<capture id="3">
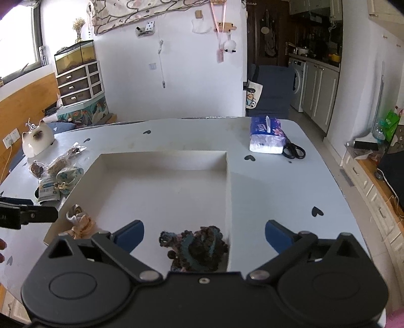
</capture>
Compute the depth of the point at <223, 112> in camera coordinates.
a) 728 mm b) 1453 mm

b)

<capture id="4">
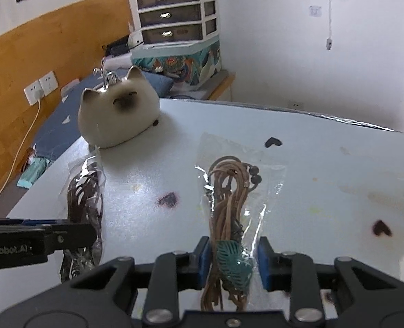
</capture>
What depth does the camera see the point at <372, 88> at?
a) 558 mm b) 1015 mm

b)

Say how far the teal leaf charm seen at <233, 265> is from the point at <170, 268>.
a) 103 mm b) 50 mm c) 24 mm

b)

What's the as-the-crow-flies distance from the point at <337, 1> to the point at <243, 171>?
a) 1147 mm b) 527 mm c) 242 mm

a)

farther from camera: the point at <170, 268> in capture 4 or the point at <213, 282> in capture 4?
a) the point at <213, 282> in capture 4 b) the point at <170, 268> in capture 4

a)

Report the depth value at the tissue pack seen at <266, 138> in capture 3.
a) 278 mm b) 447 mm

b)

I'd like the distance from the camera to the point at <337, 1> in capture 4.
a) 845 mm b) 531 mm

a)

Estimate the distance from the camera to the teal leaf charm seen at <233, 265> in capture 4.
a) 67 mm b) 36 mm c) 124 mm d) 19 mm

c)

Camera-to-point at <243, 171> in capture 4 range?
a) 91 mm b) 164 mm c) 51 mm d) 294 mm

b)

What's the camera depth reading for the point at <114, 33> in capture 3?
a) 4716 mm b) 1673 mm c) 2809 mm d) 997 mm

d)

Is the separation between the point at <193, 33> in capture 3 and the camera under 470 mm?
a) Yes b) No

b)

